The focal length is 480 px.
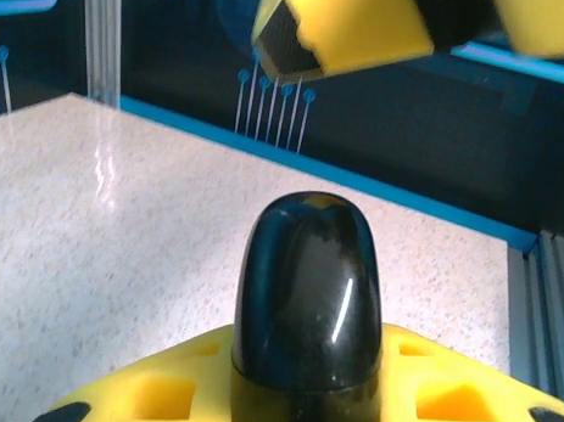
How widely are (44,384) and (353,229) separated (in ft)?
1.118

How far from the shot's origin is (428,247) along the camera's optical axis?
1.843ft

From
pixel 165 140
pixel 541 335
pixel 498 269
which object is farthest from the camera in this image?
pixel 165 140

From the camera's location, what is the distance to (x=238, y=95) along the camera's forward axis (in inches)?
29.22

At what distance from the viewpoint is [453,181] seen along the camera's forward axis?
0.661m

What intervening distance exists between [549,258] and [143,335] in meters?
0.488

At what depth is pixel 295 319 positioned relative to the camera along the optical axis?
0.065 meters

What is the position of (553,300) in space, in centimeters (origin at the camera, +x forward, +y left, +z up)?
(51.0, -29.7, -9.8)

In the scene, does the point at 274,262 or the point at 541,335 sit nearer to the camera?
the point at 274,262

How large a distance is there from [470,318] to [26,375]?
38.5 cm

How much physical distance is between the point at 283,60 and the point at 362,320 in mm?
83

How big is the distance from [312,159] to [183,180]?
0.221 m

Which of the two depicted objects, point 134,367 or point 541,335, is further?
point 541,335

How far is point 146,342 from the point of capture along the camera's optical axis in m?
0.385

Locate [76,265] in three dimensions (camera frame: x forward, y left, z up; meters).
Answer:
(0.446, 0.189, -0.050)

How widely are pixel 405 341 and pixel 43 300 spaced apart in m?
0.391

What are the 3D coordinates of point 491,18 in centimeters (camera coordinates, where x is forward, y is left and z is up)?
(14.8, -6.9, 6.3)

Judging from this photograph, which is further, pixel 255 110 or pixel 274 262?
pixel 255 110

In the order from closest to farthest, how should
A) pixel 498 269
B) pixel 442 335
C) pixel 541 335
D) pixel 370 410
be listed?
pixel 370 410, pixel 442 335, pixel 541 335, pixel 498 269

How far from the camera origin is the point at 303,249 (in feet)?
0.224

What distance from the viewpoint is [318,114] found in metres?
0.700

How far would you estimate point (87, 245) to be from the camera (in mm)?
471

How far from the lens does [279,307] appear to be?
0.065 metres
